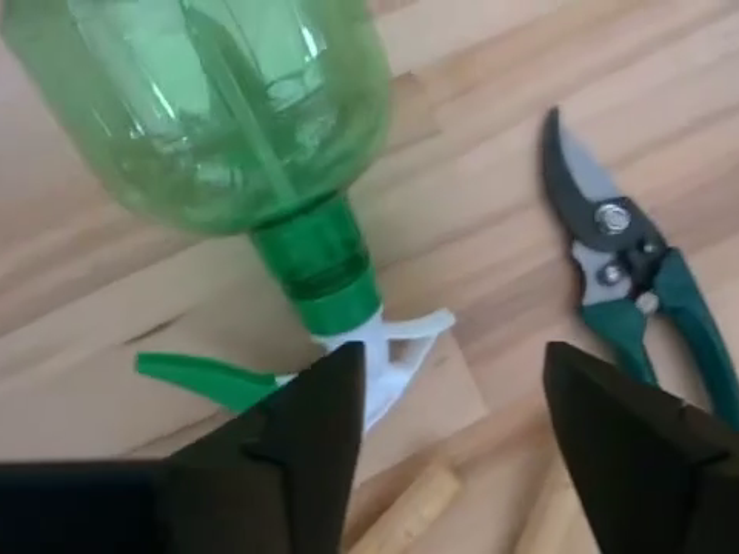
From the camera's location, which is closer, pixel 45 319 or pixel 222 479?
pixel 222 479

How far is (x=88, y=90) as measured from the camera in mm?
115

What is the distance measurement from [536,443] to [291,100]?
16.7 cm

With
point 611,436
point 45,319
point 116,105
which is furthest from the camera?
point 45,319

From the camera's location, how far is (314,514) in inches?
2.85

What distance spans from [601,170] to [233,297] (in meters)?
0.154

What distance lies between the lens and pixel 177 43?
112 millimetres

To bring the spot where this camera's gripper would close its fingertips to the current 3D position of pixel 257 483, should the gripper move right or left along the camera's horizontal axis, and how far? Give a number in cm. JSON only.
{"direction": "left", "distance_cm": 3.2}

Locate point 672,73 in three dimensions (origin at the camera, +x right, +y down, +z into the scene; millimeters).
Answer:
(128, -87, 200)

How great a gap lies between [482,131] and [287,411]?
0.155m

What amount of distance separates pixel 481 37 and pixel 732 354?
177 millimetres

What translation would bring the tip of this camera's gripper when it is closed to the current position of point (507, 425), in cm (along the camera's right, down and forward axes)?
(3.8, 4.2, 9.6)

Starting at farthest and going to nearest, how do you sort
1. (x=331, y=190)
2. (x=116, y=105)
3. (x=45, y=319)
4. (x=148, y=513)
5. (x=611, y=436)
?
1. (x=45, y=319)
2. (x=331, y=190)
3. (x=116, y=105)
4. (x=611, y=436)
5. (x=148, y=513)

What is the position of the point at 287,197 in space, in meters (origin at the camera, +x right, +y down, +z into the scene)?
(-0.021, -0.021, 0.133)

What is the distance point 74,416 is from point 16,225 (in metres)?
0.071

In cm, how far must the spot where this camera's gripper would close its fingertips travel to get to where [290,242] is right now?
6.6

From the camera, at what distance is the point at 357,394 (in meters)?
0.095

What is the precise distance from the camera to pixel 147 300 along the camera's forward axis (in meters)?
0.190

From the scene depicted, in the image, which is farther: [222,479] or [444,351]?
[444,351]

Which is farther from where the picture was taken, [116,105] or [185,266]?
[185,266]

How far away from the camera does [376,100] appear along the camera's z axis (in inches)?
5.45

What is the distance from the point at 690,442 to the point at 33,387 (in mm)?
208

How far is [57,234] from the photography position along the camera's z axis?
18.6 centimetres

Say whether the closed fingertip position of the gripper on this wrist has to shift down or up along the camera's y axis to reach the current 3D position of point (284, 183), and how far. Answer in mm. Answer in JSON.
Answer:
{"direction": "up", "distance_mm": 44}

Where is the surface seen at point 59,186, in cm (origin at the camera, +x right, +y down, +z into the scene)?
(-10.9, -3.2, 18.5)

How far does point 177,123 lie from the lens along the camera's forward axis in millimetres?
115

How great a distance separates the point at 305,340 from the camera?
0.642ft
